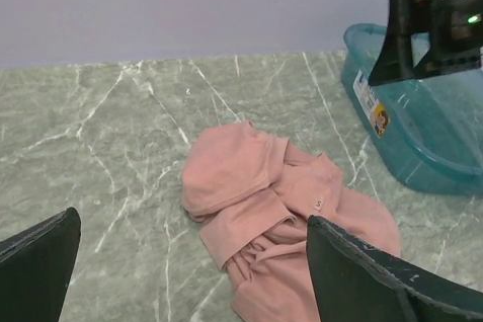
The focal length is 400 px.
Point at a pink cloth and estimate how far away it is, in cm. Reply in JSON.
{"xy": [252, 188], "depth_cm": 42.5}
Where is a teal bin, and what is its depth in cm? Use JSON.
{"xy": [450, 137], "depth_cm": 69.6}
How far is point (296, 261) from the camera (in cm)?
40.4
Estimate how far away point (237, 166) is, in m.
0.431
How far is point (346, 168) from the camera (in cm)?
59.3
